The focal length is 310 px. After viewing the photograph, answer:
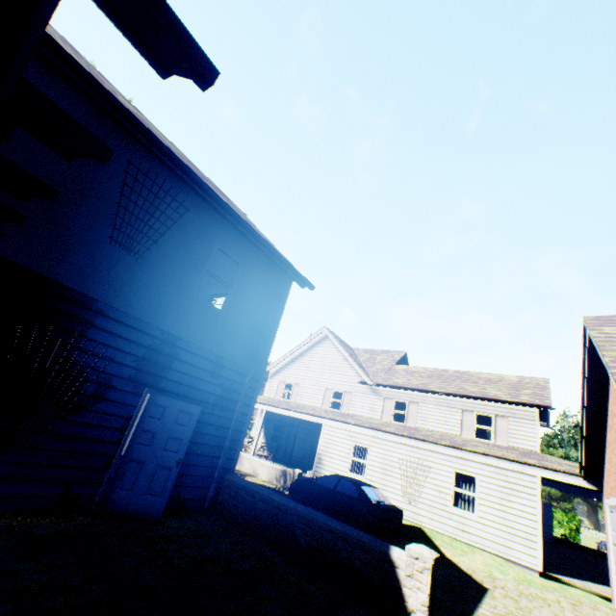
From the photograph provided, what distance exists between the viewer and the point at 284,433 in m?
25.1

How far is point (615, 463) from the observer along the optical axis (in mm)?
8969

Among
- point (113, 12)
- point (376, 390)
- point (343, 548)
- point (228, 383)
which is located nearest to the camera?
point (113, 12)

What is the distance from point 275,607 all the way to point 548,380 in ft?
70.9

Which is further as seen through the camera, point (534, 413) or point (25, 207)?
point (534, 413)

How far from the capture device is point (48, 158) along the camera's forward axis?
518cm

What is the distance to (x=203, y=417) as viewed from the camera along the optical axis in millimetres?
7477

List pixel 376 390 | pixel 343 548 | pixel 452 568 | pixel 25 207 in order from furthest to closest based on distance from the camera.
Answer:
1. pixel 376 390
2. pixel 452 568
3. pixel 343 548
4. pixel 25 207

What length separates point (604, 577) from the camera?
12992 millimetres

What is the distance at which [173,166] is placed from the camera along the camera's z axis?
681cm

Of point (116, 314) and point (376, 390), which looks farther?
point (376, 390)

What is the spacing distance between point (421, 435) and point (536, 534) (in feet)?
18.3

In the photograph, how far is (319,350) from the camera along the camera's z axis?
2706 cm

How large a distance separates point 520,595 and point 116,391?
1241 centimetres

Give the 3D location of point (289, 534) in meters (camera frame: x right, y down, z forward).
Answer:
(-0.39, 4.72, 6.41)

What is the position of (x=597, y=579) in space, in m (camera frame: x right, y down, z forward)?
(11.40, 10.72, 12.14)

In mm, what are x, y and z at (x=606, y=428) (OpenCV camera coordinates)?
(9703, 3922, 10000)

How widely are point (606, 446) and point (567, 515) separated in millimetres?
37063

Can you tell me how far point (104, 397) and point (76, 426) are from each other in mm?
609

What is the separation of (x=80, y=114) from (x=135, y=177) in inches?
49.4

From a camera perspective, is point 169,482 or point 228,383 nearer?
point 169,482

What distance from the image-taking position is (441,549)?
39.1 ft

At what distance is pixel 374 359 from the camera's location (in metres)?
27.2
